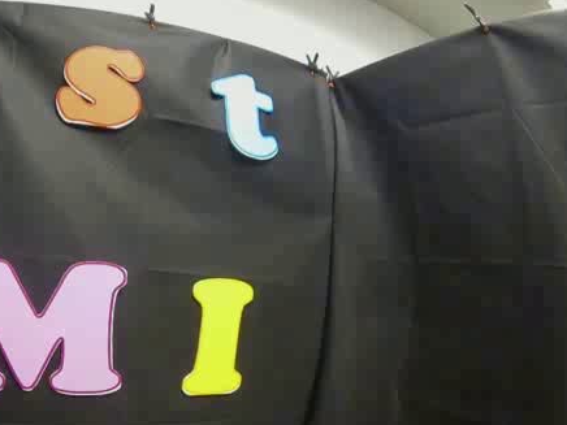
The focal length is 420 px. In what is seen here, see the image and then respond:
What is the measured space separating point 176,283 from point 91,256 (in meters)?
0.190

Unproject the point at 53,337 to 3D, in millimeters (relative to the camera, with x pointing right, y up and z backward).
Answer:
(-416, -266, -657)

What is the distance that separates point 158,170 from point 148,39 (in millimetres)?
410

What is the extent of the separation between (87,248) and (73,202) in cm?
11.0

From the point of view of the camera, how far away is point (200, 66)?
1008 mm

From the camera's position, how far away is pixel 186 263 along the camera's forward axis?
85.7cm

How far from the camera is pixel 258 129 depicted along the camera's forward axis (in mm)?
1059

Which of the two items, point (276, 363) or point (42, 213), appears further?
point (276, 363)

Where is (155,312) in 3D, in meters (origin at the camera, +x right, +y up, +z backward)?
(-0.254, -0.232, -0.795)

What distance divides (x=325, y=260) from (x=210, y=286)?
35.1 cm

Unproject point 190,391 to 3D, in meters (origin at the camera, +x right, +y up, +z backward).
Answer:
(-0.178, -0.439, -0.810)

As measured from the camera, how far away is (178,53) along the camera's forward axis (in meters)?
0.974

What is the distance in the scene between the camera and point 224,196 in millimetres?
950

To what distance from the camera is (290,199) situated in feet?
3.508

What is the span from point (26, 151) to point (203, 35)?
0.620 meters

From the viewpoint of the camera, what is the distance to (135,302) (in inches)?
30.47

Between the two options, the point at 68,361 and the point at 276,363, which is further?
the point at 276,363

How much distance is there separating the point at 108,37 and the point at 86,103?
0.236m

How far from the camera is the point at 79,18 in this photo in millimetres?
832

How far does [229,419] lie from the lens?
86.0cm

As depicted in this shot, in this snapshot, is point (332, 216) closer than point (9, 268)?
No
